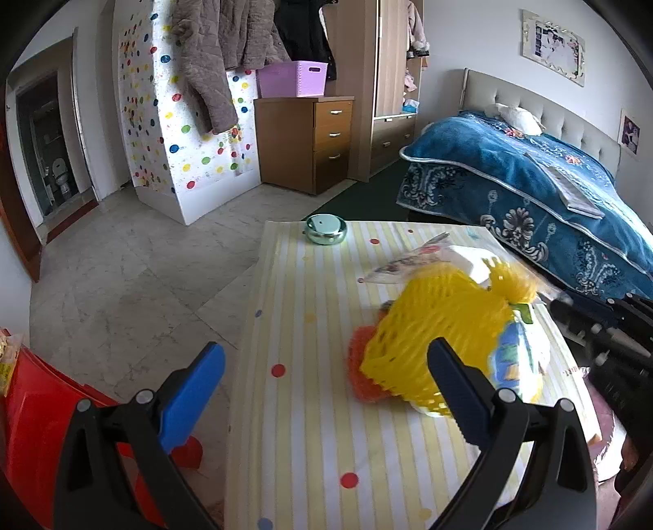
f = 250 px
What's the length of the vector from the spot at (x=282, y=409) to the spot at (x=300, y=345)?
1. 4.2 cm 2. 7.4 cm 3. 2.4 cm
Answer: 2.
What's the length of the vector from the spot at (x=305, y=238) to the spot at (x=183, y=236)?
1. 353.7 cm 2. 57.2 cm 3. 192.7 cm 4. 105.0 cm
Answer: 4.
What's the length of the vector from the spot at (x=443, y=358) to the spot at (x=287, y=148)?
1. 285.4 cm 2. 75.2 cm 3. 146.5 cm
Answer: 3.
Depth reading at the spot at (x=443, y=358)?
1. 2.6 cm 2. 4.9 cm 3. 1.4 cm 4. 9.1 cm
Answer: 4.
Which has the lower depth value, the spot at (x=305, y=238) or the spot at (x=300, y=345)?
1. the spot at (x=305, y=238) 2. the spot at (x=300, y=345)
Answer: 2.
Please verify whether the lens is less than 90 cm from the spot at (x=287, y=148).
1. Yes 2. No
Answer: 2.
